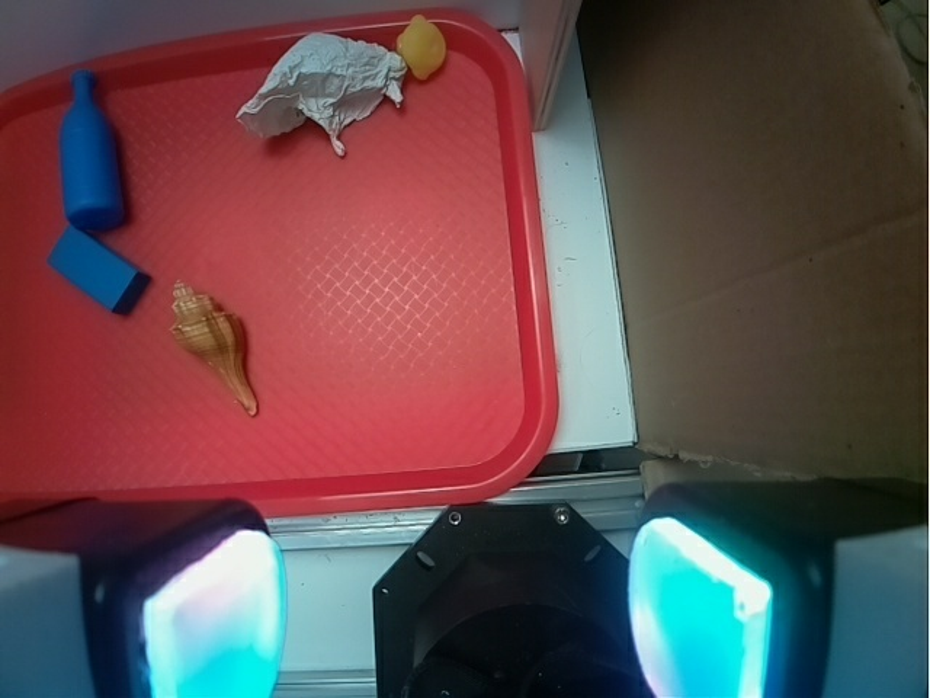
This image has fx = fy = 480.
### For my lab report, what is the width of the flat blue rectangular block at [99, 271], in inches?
1.2 in

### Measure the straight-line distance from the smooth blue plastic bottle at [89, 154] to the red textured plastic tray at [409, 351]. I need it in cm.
23.9 cm

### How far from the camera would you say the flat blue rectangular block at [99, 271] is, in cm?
28.5 cm

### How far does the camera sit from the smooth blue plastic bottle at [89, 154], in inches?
11.2 in

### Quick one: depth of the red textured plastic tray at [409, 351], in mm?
292 mm

